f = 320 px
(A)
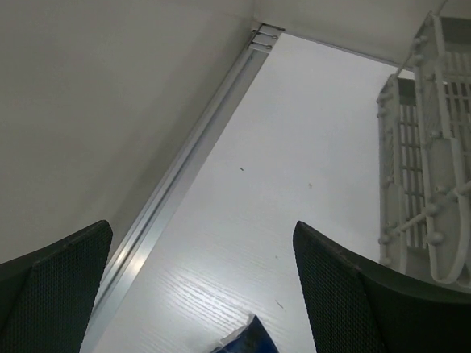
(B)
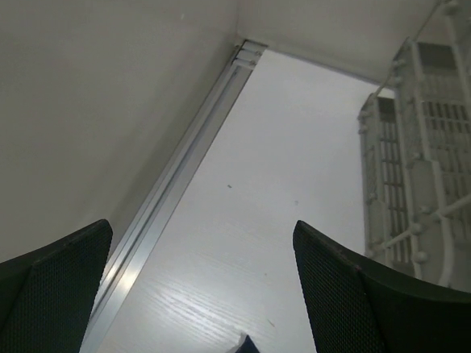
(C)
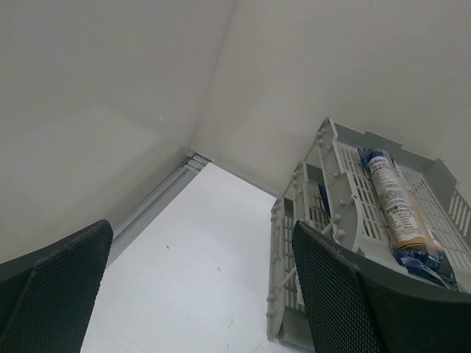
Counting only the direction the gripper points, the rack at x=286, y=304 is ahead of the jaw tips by 97 millimeters.
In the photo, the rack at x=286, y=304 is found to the right of the gripper.
